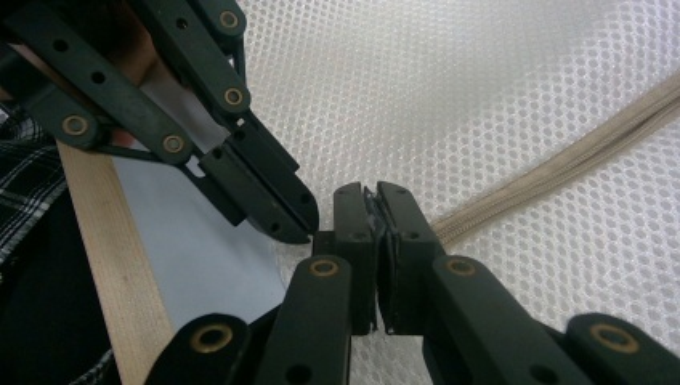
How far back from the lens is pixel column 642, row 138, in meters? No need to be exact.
0.12
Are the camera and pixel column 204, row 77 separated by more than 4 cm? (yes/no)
Yes.
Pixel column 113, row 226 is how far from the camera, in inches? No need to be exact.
6
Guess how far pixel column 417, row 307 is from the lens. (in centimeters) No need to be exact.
7
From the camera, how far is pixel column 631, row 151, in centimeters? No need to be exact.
12
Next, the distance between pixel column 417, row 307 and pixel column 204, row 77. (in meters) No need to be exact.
0.08
